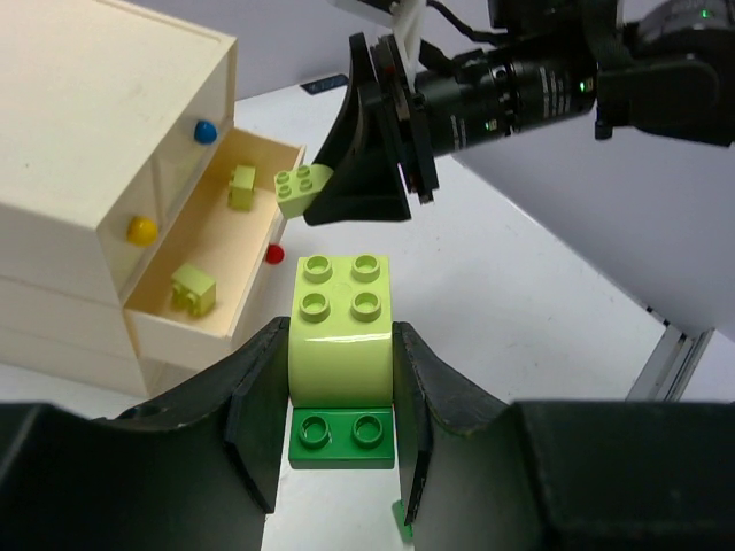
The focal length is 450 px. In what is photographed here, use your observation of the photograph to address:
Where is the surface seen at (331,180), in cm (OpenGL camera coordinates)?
(-1.9, 6.8, -31.1)

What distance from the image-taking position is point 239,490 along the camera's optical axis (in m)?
0.081

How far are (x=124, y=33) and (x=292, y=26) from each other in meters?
0.414

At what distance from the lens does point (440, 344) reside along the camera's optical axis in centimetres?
53.6

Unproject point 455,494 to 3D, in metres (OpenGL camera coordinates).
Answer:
(0.012, -0.028, -0.058)

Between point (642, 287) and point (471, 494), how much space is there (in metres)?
0.784

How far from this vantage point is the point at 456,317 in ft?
1.858

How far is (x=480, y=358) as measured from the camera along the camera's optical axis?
537 mm

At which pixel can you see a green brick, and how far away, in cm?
(341, 437), 13.3 cm

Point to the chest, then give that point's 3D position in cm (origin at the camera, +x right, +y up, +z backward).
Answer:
(69, 138), at (-17.4, 8.5, -26.8)

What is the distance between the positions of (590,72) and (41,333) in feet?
1.376

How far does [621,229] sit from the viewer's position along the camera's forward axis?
2.257ft

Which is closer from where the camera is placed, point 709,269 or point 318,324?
point 318,324

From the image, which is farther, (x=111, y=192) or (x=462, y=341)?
(x=462, y=341)

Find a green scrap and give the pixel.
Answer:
(401, 526)

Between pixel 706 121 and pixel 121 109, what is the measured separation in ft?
1.136

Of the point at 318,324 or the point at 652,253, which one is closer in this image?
the point at 318,324

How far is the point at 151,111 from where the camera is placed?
29.8 centimetres

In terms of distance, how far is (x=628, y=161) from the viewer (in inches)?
25.18

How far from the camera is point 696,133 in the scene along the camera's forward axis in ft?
0.805
